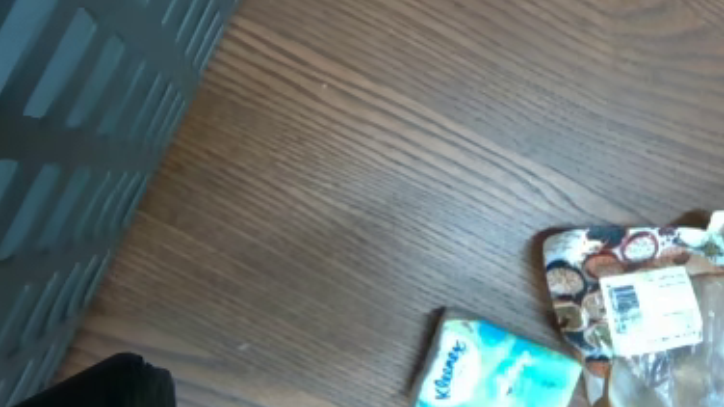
Q: How much farther into the scene does point (203, 118) lie than point (68, 31)?
A: Point (203, 118) is 17.4 centimetres farther back.
Q: What's the range from the camera to point (20, 334)?
A: Maybe 24.2 centimetres.
Q: Could you estimate how far point (586, 153) is from the camera?
A: It's about 33.9 centimetres away.
Q: From where this photo was taken, how far away is point (280, 85)?
A: Looks like 33.7 centimetres.
Q: How much distance lies between point (68, 31) and point (368, 74), point to point?
A: Straight line: 19.3 centimetres.
Q: What is the distance between the camera and point (368, 74)?
A: About 33.8 centimetres from the camera.
Q: i need the depth for point (582, 311)
A: That's 31.0 centimetres.
Q: Tell me the distance between point (582, 311) and point (20, 334).
A: Straight line: 24.1 centimetres.
